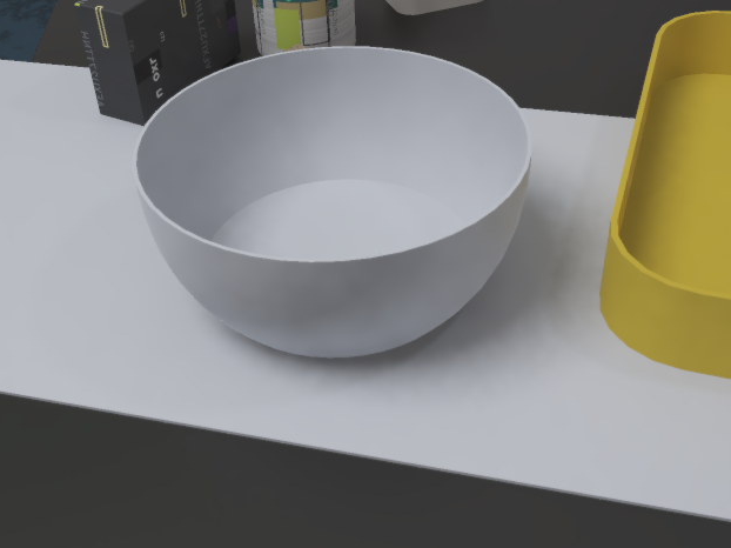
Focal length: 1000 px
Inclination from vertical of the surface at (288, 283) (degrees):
3
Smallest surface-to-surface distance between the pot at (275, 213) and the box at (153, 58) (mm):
96
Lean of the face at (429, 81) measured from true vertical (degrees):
4
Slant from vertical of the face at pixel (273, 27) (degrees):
0
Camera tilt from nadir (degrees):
51
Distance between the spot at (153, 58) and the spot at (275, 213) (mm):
144
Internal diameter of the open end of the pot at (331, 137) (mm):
172
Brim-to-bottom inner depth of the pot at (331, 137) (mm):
67
